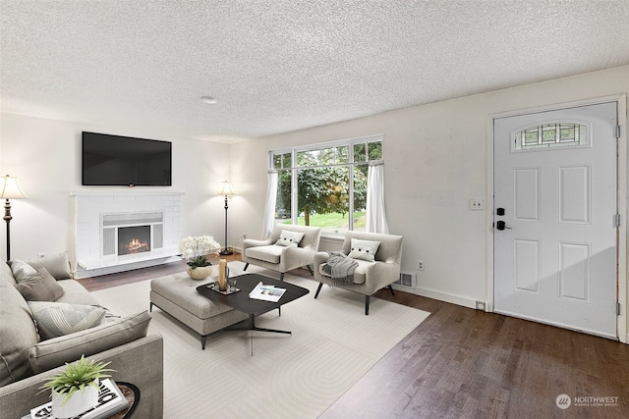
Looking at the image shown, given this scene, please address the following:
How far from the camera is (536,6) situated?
1829 mm

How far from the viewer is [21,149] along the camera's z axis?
4195 mm

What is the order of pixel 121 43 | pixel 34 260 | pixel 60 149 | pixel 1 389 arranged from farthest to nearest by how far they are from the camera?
pixel 60 149 > pixel 34 260 > pixel 121 43 > pixel 1 389

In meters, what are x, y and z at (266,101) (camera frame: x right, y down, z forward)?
(-0.60, -1.36, 3.67)

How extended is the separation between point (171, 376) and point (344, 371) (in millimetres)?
1284

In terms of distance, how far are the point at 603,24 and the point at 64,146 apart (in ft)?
21.1

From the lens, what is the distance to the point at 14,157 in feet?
13.6

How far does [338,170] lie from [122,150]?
3782mm

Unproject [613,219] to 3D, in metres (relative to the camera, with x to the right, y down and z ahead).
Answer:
(2.76, 0.09, 2.70)

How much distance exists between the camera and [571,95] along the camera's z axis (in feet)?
9.43

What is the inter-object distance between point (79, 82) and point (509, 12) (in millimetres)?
3857

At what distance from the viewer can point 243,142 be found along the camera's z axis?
6.40 metres

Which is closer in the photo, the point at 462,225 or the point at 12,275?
the point at 12,275

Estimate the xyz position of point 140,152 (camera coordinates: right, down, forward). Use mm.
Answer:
(-3167, -1035, 5309)

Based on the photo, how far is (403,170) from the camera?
4027 millimetres

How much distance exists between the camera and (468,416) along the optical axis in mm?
1781

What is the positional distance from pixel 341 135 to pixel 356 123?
317 mm

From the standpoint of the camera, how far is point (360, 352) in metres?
2.50

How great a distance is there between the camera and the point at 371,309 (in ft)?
11.1

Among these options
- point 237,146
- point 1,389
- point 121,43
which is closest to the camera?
point 1,389

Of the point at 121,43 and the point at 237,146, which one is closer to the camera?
the point at 121,43

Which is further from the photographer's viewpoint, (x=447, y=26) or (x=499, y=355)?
(x=499, y=355)

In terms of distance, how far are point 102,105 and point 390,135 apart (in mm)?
3823
